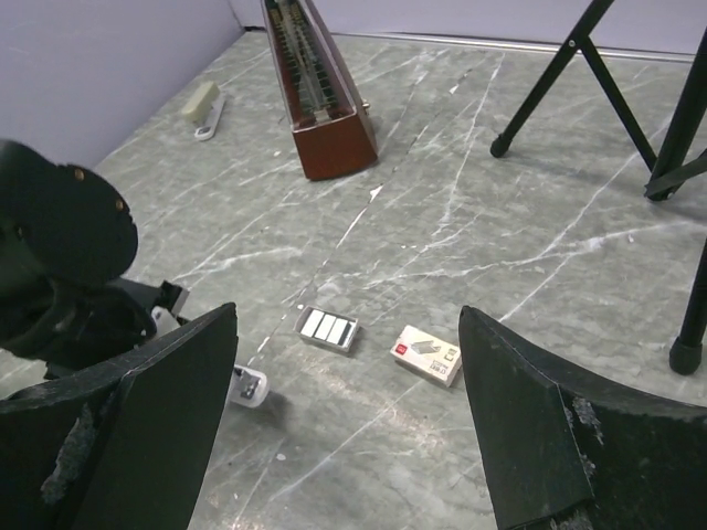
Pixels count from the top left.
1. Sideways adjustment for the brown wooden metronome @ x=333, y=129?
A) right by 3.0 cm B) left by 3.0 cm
B
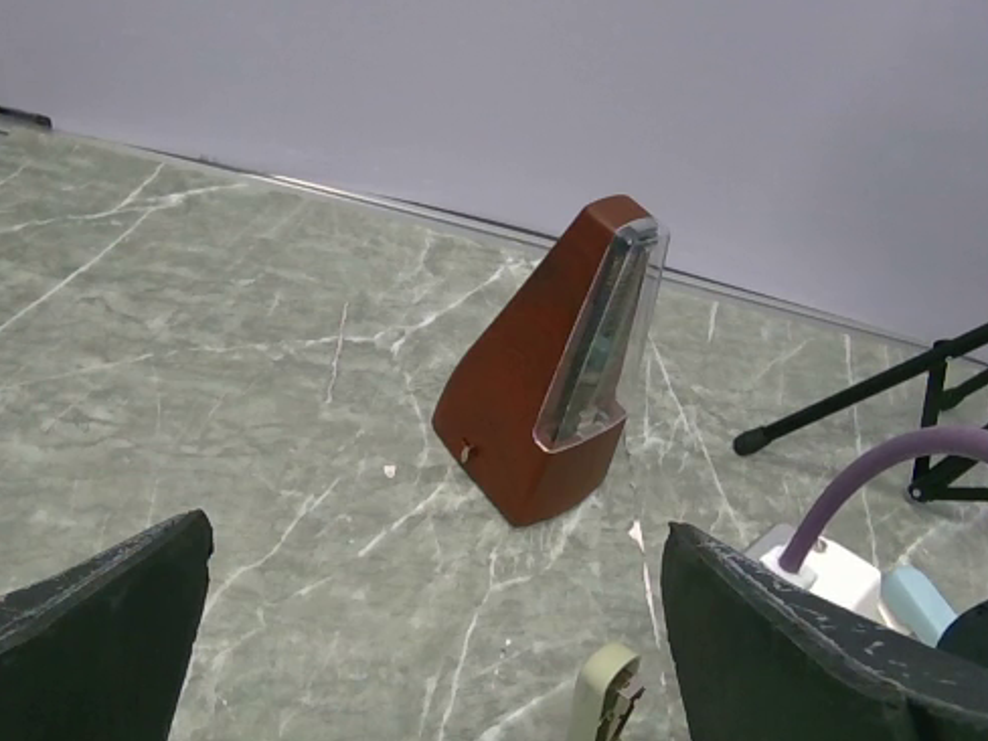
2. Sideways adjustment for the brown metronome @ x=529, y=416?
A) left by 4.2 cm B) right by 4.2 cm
B
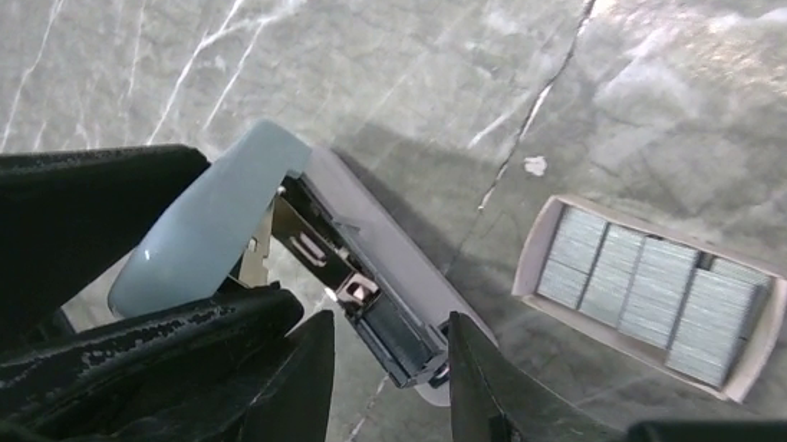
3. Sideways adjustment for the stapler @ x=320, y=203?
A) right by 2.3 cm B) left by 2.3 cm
B
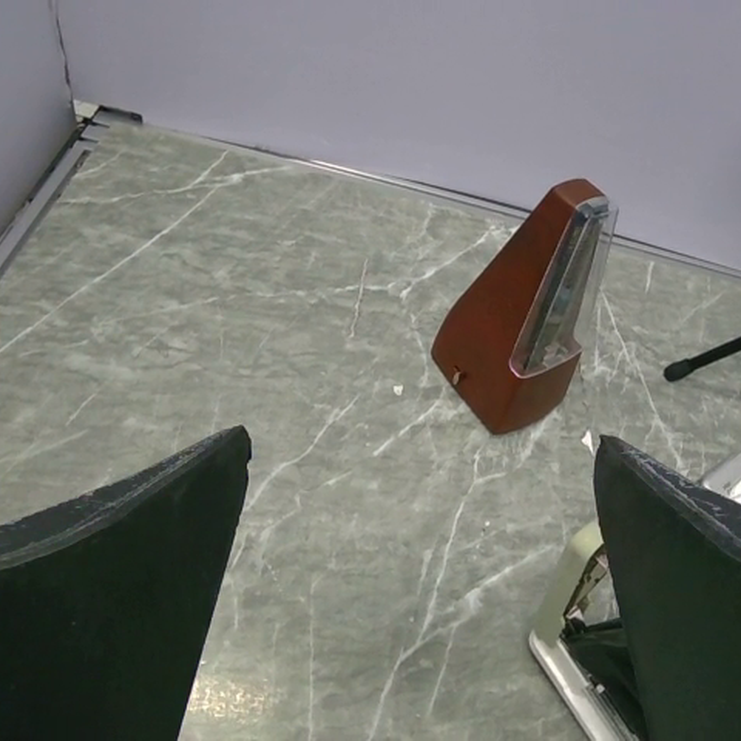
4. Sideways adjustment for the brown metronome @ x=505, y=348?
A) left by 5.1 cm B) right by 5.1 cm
B
